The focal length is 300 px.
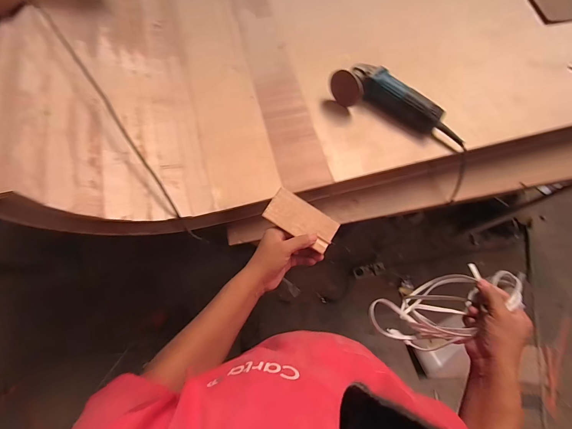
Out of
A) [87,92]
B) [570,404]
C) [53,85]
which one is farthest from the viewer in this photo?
[570,404]

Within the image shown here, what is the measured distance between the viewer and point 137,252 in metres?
1.48

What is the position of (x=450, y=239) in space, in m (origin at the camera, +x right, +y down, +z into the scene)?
(0.836, 0.126, 1.521)

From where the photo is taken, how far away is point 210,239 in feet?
5.02

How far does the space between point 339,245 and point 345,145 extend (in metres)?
0.86

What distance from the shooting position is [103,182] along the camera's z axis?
0.61 meters

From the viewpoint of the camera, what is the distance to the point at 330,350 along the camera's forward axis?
38.1 cm

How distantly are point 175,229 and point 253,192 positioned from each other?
20.0 centimetres

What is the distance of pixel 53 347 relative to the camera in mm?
1654

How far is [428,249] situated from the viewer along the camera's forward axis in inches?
59.41

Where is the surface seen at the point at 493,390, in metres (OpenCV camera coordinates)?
(0.297, 0.253, 0.430)

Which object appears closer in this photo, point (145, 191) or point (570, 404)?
point (145, 191)

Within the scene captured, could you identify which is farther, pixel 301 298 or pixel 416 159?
pixel 301 298

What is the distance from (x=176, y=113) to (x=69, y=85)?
0.22 metres

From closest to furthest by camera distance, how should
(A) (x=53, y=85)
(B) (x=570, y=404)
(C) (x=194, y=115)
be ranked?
(A) (x=53, y=85), (C) (x=194, y=115), (B) (x=570, y=404)

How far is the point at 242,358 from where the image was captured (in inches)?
12.50

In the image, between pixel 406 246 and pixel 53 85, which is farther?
pixel 406 246

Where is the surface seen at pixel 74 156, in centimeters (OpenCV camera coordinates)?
(-41.2, -11.3, 58.4)

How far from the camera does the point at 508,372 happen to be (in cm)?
42.2

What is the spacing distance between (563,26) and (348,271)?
115.7 cm

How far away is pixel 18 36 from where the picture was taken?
0.57m

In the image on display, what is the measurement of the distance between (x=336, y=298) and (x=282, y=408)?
1.31 metres

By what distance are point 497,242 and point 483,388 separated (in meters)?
1.32
